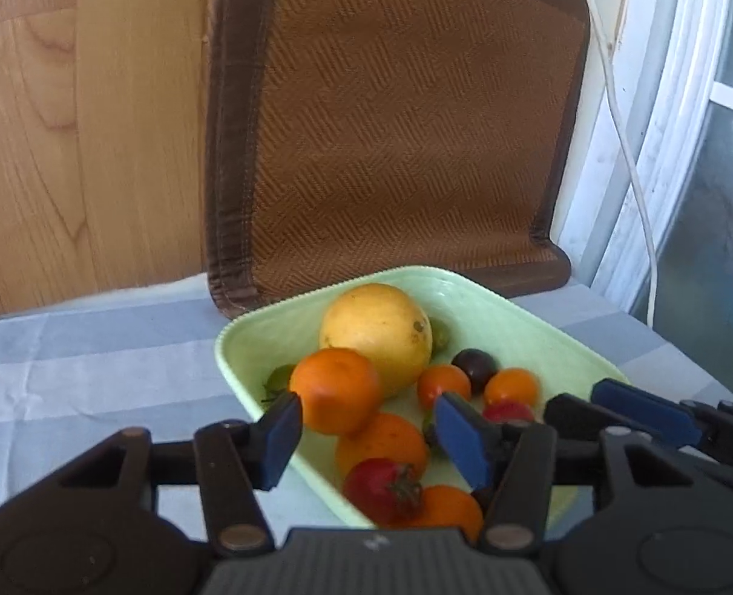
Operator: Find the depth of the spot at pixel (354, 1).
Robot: 0.26 metres
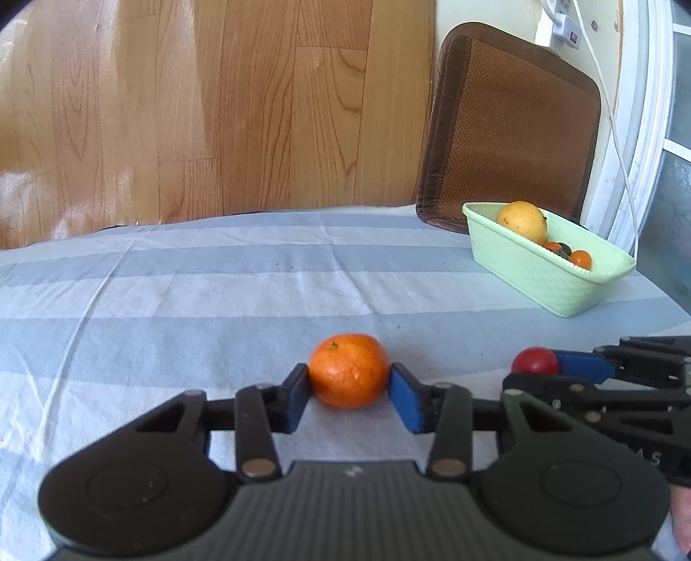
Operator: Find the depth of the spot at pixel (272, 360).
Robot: 0.18 metres
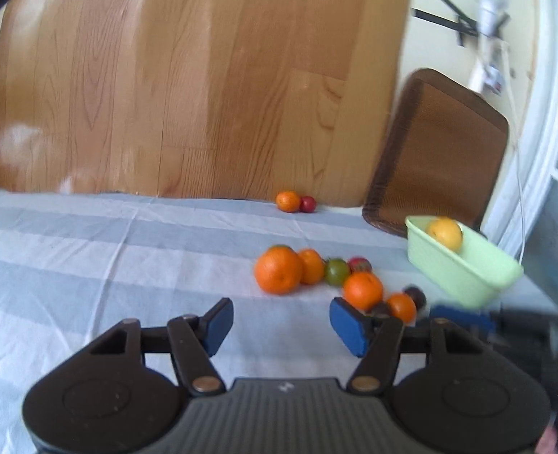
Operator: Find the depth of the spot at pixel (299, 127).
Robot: 0.40 metres
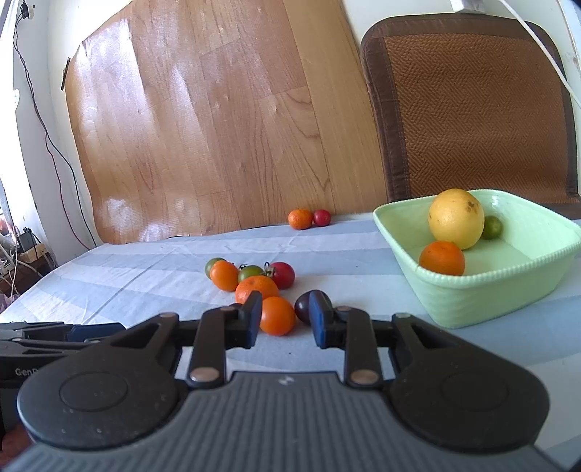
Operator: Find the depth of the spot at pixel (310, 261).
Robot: 0.32 metres
